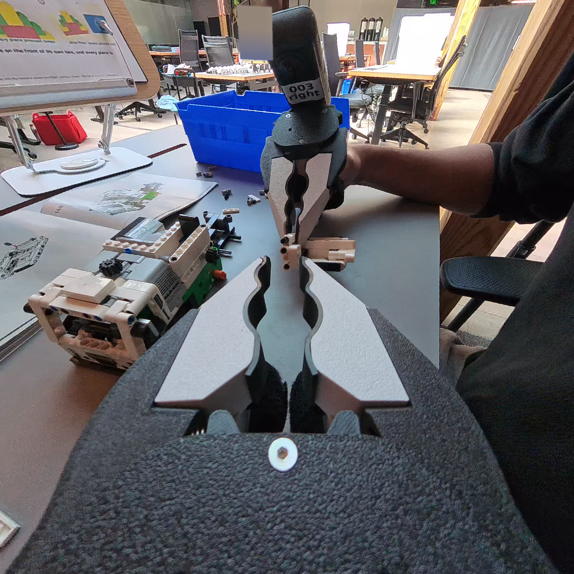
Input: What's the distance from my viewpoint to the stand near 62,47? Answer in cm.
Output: ~35.4 centimetres.
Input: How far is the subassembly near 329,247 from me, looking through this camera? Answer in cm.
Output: ~23.7 centimetres.
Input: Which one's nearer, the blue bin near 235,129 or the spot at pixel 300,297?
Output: The spot at pixel 300,297.
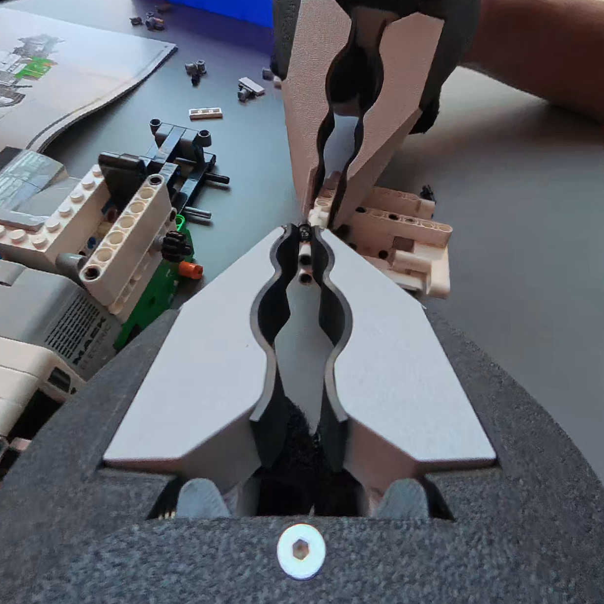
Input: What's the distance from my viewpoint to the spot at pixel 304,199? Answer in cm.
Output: ~17.7 centimetres.
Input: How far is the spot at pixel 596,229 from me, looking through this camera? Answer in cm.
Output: ~25.2 centimetres.
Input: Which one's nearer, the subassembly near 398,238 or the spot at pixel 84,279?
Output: The spot at pixel 84,279.
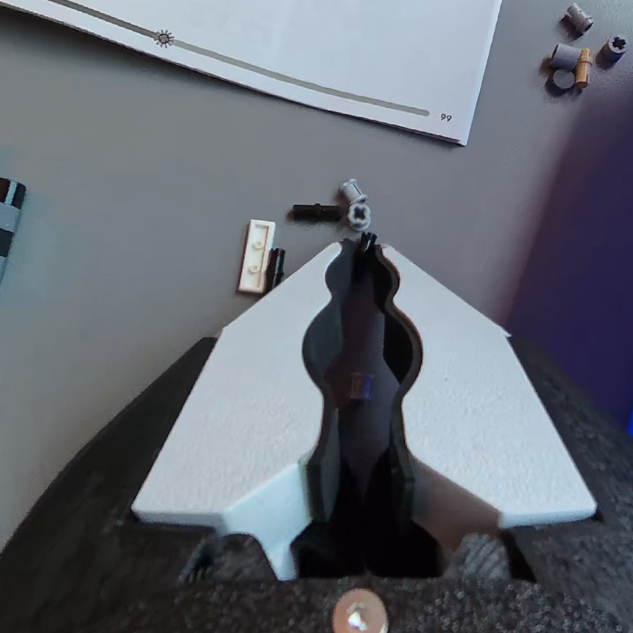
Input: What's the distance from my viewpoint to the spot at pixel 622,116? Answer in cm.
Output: ~15.1 centimetres.
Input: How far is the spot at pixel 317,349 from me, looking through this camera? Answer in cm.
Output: ~9.8 centimetres.
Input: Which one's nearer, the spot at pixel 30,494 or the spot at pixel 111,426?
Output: The spot at pixel 111,426.
